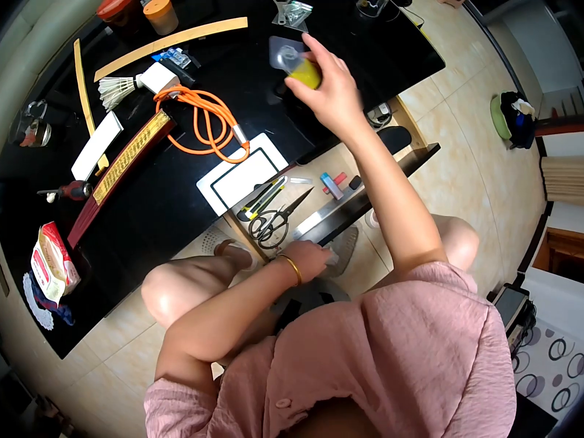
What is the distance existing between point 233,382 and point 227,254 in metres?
0.49

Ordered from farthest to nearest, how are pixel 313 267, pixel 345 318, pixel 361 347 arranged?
1. pixel 313 267
2. pixel 345 318
3. pixel 361 347

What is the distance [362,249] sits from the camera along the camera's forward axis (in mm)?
825

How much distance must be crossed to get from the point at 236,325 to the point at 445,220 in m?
0.45

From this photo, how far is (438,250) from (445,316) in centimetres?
12.7

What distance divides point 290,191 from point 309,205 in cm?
6.3

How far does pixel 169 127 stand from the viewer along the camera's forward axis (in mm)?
285

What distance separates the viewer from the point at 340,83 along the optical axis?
24.0cm

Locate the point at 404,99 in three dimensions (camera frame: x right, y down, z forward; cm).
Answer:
(50.7, -53.1, 80.7)

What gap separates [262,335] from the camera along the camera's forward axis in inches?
15.91

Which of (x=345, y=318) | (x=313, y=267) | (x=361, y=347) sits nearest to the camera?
(x=361, y=347)

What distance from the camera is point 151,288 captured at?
0.896 feet

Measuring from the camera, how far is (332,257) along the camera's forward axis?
2.459 feet

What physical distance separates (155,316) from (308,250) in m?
0.29

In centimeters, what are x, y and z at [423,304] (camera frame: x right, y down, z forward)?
(13.3, 8.9, 18.8)

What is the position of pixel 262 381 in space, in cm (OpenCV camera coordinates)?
(-3.5, 19.3, 21.4)

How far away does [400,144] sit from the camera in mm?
575

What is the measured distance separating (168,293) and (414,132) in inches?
27.69

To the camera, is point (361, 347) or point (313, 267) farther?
point (313, 267)

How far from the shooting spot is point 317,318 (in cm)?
28.2

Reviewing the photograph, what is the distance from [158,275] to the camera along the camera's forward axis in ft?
0.94
